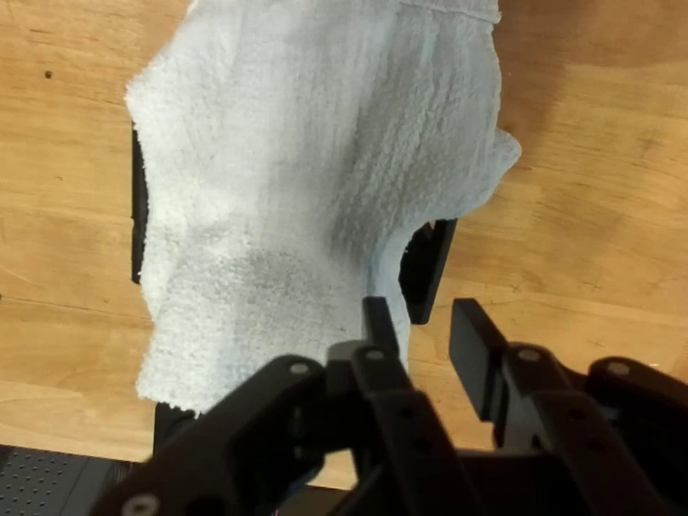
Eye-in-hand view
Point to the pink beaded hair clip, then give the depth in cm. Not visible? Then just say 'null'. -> null
Checking: how far is pixel (65, 461) from my camera right now? Round it. -> Approximately 108 cm
From this vantage point, how far off is the towel at pixel (295, 172)? Round it. Not visible? Then just say 'null'. -> Approximately 18 cm
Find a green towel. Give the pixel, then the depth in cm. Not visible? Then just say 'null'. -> null
